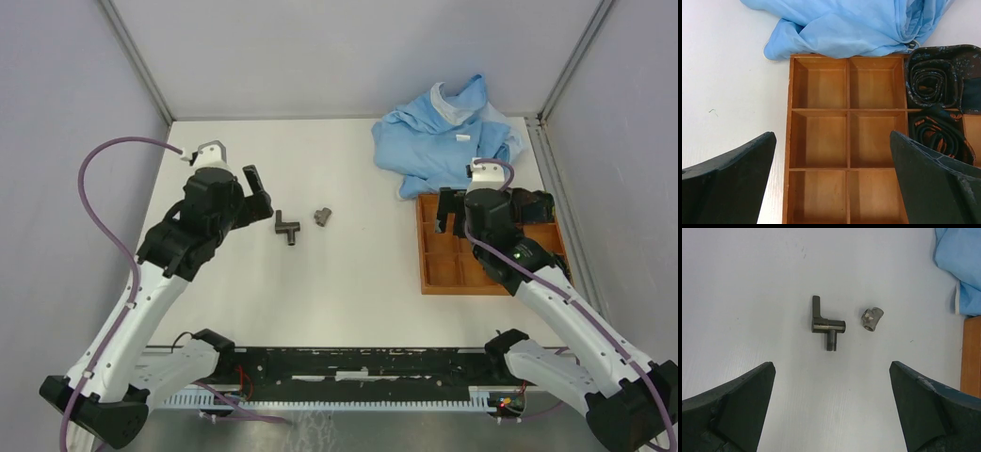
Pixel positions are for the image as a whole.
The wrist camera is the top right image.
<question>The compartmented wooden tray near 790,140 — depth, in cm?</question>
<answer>28.7 cm</answer>
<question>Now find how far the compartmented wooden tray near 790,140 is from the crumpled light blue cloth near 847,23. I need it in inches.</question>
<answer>6.9 in</answer>
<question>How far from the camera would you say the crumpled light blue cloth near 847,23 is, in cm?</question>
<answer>26.0 cm</answer>
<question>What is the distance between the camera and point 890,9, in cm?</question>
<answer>24.5 cm</answer>
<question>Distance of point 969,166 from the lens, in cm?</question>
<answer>8.2 cm</answer>
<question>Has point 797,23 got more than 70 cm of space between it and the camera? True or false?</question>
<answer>False</answer>
